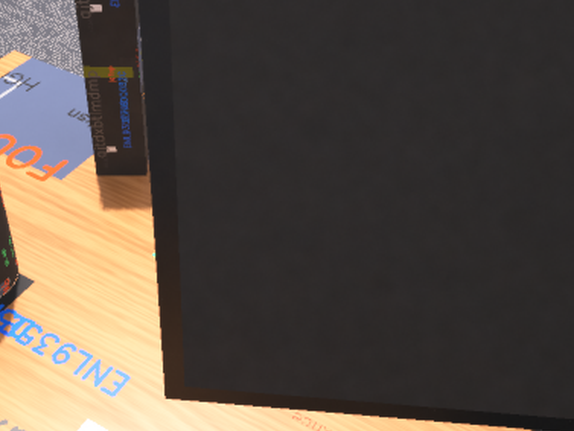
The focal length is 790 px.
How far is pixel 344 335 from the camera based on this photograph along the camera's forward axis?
0.31 meters

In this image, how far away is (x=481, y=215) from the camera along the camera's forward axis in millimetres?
268

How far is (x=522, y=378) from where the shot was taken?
327 mm

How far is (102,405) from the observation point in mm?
449

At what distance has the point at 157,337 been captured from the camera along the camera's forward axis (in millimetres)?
487

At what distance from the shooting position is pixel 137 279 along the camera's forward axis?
520mm

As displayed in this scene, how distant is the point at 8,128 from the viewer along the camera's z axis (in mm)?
629

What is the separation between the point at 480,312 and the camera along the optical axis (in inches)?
11.87
